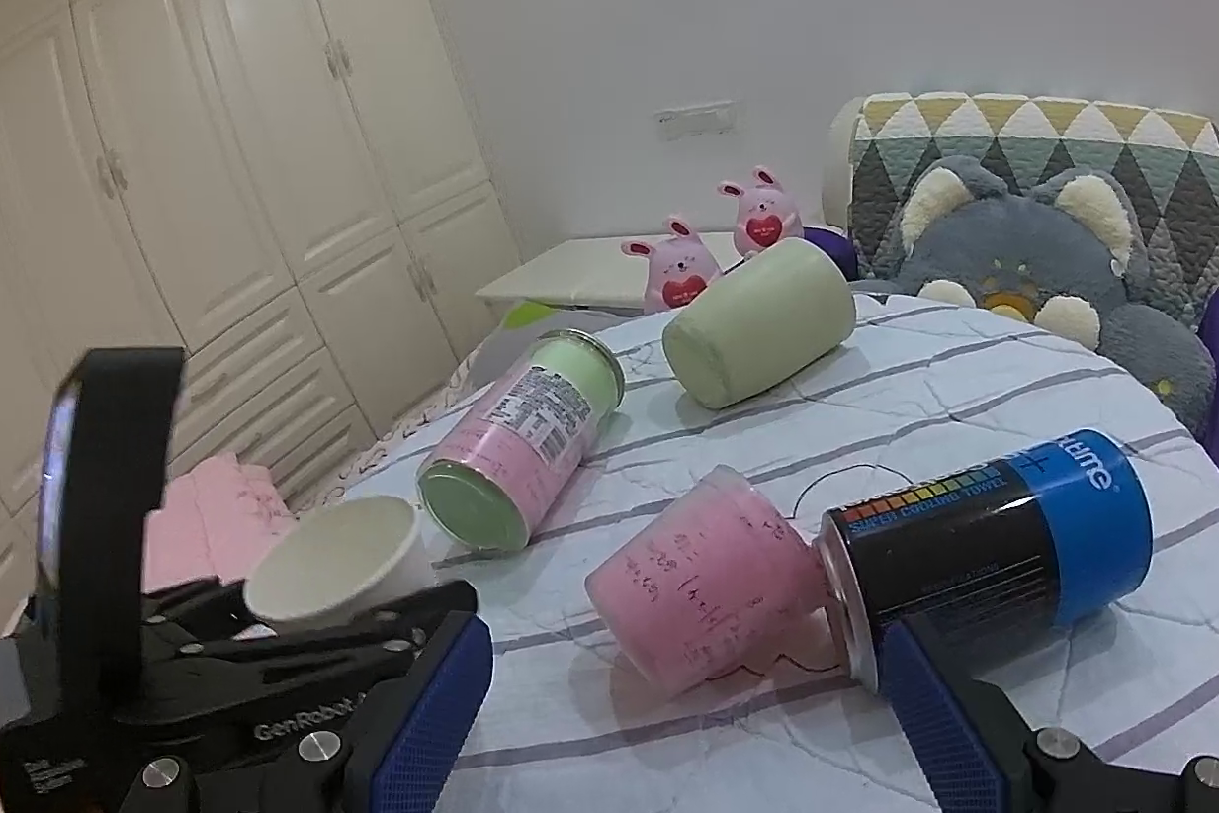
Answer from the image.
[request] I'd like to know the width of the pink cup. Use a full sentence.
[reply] The width of the pink cup is 6.9 centimeters.
